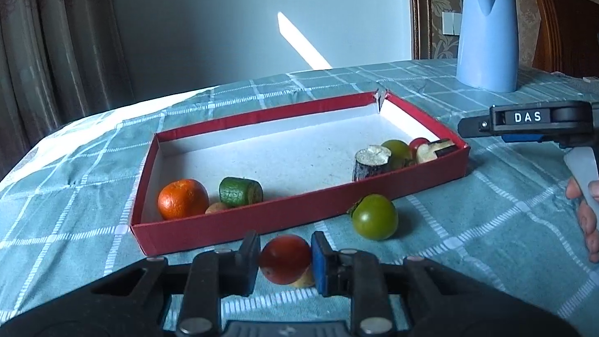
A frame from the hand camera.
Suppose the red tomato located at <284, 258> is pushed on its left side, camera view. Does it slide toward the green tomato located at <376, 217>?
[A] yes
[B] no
A
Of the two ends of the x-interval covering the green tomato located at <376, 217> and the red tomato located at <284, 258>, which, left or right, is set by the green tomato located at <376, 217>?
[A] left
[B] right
B
